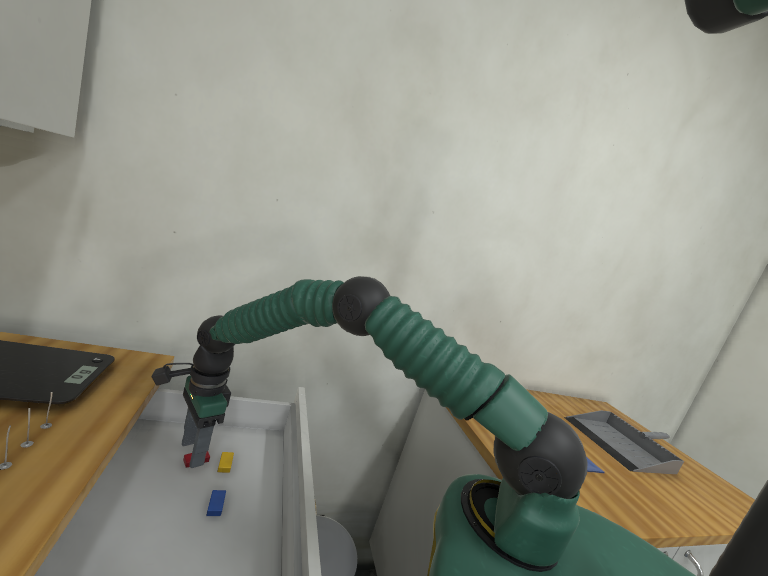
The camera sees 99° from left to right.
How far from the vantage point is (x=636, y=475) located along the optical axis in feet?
3.02

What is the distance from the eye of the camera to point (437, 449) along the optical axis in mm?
1025

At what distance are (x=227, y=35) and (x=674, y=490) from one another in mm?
1636

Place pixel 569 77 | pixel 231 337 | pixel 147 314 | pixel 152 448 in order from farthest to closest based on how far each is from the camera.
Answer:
1. pixel 569 77
2. pixel 147 314
3. pixel 152 448
4. pixel 231 337

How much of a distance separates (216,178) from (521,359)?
1186 millimetres

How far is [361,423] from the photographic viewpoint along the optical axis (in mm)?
1144

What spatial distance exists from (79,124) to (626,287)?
1787mm

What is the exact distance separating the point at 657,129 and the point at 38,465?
5.850ft

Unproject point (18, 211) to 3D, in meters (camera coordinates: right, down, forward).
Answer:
(-0.822, -0.172, 0.738)

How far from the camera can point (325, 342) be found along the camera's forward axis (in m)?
1.03

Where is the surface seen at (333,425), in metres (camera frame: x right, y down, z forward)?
(-0.172, 0.468, 1.115)

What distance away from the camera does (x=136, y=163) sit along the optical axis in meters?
0.77

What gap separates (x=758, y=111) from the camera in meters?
1.26

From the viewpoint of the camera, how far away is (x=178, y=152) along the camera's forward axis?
2.590 ft

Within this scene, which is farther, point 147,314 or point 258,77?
point 147,314

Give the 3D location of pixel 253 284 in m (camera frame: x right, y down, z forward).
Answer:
(-0.366, -0.010, 0.919)

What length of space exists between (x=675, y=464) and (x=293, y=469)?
1.12 metres

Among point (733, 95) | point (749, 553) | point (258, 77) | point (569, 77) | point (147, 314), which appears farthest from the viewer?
point (733, 95)

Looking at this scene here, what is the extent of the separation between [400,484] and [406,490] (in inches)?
1.96

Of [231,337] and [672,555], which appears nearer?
[231,337]

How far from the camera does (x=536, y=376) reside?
51.69 inches

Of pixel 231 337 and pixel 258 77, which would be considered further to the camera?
pixel 258 77

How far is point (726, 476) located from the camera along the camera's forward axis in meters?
1.49
